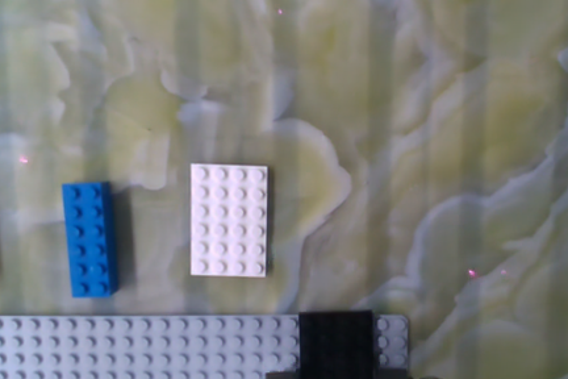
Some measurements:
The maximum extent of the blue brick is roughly 1.8 inches.
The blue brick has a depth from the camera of 9.5 inches.
